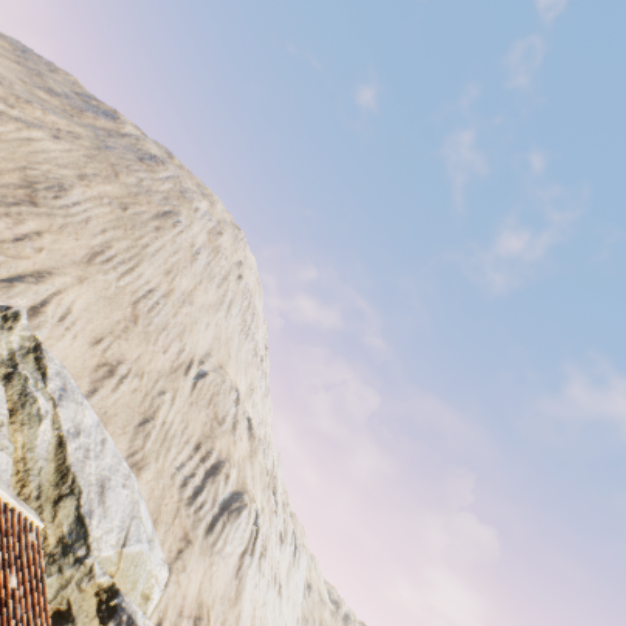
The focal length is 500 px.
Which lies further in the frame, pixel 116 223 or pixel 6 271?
pixel 116 223

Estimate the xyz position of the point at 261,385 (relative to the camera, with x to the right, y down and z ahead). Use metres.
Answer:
(-8.39, 11.54, 78.41)

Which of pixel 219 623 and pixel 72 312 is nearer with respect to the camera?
pixel 219 623

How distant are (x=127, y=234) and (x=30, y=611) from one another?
4991 cm

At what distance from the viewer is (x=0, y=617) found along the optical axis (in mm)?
6431

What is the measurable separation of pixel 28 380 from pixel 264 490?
41.3 meters

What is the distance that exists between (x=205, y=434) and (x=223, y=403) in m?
7.03

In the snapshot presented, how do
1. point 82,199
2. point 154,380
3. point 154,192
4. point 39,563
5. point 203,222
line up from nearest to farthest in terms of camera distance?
point 39,563, point 154,380, point 82,199, point 154,192, point 203,222

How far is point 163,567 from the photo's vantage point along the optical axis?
19.1m

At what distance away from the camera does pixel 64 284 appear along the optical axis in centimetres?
3990

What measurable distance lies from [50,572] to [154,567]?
20.0ft

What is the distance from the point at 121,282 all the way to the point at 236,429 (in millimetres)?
19248

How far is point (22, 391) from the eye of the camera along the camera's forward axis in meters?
15.5

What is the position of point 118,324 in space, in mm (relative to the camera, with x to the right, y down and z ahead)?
(-17239, 1125, 44454)

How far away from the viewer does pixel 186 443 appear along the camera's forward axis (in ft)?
143

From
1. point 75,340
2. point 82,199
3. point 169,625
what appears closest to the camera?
point 169,625

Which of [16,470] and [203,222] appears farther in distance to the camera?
[203,222]

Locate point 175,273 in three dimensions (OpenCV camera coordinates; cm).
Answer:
(-1607, -446, 5853)

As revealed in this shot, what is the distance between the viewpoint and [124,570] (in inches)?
625

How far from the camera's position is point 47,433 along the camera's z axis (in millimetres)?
15266

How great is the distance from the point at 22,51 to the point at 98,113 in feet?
47.9

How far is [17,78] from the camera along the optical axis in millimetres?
59908

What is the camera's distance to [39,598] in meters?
7.59
